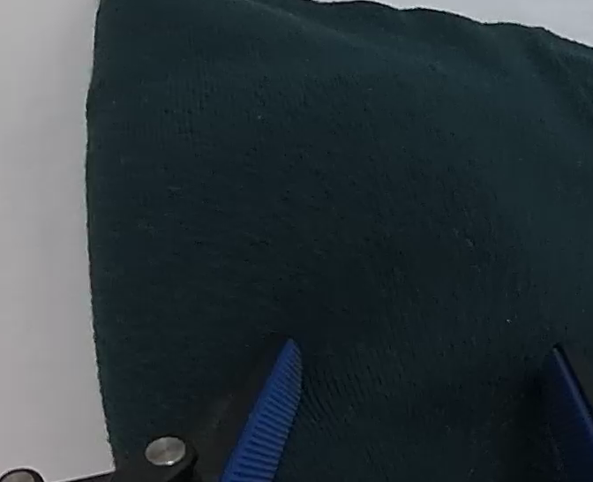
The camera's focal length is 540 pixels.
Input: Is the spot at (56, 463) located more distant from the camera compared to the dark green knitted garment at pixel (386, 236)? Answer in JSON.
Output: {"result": false}
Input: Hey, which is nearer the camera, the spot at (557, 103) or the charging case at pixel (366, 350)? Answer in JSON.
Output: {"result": null}
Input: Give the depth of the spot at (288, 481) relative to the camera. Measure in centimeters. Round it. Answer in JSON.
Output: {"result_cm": 12}
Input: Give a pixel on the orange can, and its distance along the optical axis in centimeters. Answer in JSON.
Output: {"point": null, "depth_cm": null}
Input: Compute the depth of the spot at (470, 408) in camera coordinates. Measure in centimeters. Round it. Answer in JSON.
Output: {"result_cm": 14}
